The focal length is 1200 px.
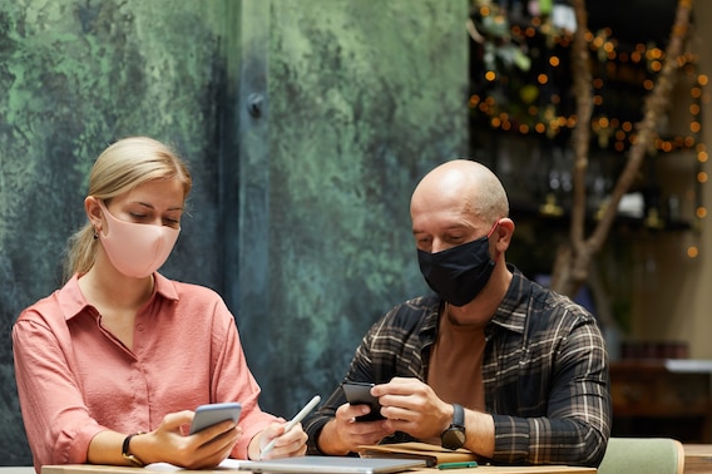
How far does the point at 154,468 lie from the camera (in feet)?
7.07

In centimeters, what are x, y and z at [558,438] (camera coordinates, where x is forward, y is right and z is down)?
(244, 41, 41)

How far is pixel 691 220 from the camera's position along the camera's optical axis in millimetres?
8107

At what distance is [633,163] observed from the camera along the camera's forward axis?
6.11m

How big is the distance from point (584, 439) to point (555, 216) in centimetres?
489

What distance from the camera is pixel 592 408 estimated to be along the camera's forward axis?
8.43ft

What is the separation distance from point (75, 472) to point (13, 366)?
1196 mm

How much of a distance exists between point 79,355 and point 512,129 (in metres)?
4.90

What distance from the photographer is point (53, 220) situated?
339cm

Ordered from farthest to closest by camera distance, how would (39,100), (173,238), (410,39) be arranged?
(410,39), (39,100), (173,238)

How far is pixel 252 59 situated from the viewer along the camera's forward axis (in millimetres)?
3796

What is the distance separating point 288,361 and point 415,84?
1.10 meters

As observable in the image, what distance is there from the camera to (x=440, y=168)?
287 cm

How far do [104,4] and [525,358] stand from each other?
1.67 meters

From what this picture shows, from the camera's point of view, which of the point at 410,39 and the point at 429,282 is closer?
the point at 429,282

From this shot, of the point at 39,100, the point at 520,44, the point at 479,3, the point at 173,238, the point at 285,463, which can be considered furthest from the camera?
the point at 520,44

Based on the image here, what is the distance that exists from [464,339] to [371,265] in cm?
120

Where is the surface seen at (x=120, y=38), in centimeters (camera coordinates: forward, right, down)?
(357, -70, -59)

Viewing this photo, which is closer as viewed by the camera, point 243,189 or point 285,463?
point 285,463

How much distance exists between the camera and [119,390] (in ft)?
8.56

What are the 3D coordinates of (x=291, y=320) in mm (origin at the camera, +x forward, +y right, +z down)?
(3832, -207, 267)

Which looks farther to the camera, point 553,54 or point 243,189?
point 553,54

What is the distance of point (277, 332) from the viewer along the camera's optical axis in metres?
3.79
